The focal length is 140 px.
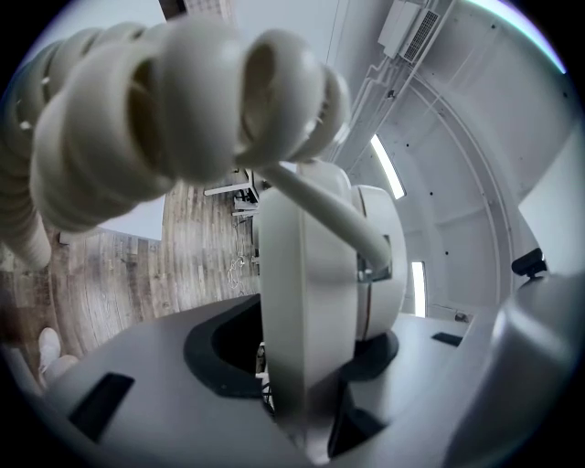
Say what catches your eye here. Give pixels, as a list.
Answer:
- telephone (311, 266)

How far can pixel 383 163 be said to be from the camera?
1.901m

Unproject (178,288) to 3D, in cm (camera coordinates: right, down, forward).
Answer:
(-113.4, 57.7, 110.8)

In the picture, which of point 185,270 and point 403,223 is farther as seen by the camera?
point 403,223

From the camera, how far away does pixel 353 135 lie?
2.996 meters

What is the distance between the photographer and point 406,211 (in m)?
2.513

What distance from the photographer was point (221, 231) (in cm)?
221.4

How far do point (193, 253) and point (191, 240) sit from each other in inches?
6.10

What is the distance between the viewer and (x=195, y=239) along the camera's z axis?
1.506 meters

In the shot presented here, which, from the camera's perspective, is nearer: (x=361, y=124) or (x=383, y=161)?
(x=383, y=161)

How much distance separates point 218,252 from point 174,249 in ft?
2.921

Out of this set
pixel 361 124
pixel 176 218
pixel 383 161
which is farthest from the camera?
pixel 361 124

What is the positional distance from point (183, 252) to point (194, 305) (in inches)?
24.20

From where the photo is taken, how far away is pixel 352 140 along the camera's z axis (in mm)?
3130

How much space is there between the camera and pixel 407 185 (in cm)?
230.0

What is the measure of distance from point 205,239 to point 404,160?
384.7cm

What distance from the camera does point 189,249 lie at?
1387 mm

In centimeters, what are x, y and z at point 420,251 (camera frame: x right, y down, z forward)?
(271.8, 44.1, 230.4)
